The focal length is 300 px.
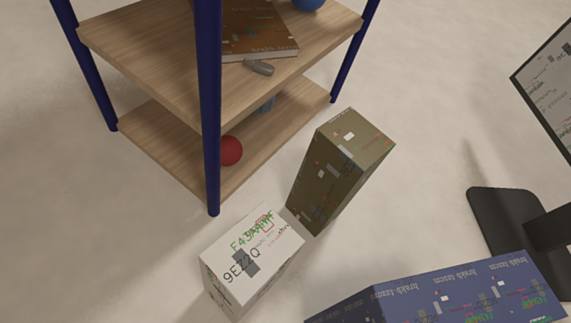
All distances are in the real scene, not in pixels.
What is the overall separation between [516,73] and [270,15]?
0.51m

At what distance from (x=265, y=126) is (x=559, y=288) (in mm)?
594

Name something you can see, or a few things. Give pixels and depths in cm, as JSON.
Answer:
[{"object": "box", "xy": [248, 260], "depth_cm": 29.6}, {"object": "ball", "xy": [230, 150], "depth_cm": 48.1}, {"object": "plug", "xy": [258, 66], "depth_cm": 38.3}]

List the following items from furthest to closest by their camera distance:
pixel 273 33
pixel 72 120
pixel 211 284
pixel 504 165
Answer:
pixel 504 165 → pixel 72 120 → pixel 273 33 → pixel 211 284

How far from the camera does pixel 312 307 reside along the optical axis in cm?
43.4

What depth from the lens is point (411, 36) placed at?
3.037 feet

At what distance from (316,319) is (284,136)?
327 millimetres

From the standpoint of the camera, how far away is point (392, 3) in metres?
1.03

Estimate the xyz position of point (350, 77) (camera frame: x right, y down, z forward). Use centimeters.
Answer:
(16.5, -21.3, 75.4)

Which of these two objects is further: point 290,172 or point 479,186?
point 479,186

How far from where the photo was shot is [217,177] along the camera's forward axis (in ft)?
1.27

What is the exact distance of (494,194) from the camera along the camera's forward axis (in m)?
0.61

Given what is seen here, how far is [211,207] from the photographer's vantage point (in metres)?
0.45

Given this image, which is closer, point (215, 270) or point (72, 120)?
point (215, 270)

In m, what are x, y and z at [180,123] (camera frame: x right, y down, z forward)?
(-0.196, -0.071, 0.553)

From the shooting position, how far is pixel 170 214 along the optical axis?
472 mm

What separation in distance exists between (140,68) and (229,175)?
21.9cm

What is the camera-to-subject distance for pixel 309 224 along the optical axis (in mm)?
484
